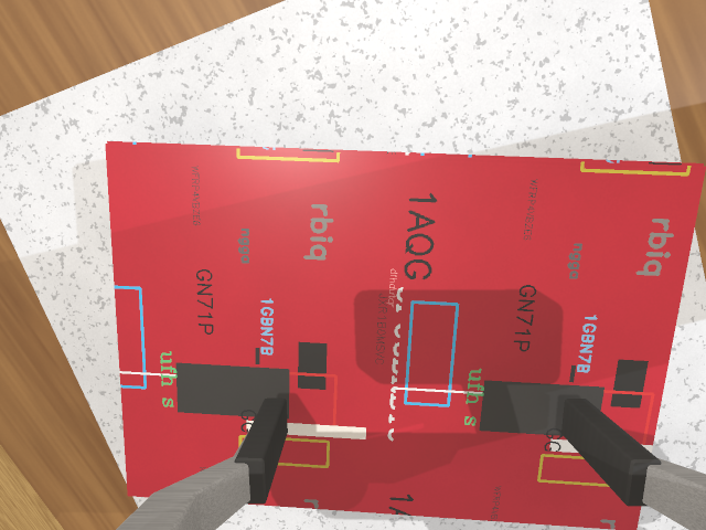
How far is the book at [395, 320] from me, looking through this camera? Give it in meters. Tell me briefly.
Estimated at 0.121 m.
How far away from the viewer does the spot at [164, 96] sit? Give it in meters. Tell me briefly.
The camera is 0.133 m from the spot at [164, 96].
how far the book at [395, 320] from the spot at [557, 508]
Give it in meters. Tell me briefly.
approx 0.095 m
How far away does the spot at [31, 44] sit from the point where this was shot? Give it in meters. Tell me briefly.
0.133 m.
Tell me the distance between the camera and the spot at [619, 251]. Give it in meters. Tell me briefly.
It's 0.115 m away.
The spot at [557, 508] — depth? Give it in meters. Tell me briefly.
Somewhere near 0.130 m.
